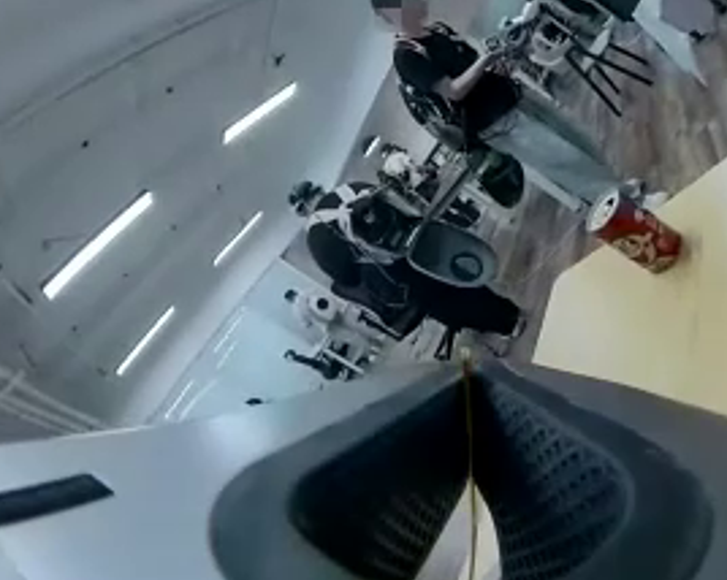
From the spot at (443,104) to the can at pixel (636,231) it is 1.50 meters.
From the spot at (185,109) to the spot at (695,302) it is 5.04 meters.
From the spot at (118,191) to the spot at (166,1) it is 2.25 meters.
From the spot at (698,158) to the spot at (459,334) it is 2.07 meters.
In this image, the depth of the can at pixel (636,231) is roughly 0.33 meters.
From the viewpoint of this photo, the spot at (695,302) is 0.28 meters away.
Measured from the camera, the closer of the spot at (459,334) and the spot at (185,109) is the spot at (459,334).
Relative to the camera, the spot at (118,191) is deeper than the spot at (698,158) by 3.05 meters.
